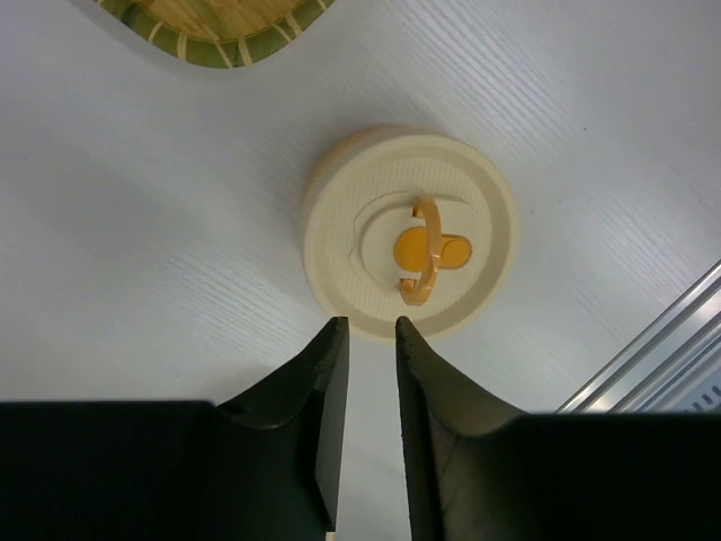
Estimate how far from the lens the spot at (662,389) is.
It's roughly 38.5 centimeters from the lens.
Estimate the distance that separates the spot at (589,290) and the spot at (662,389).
That's roughly 13.7 centimeters.
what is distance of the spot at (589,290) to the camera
It's about 33.6 centimeters away.
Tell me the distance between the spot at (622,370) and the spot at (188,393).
That's roughly 35.1 centimeters.
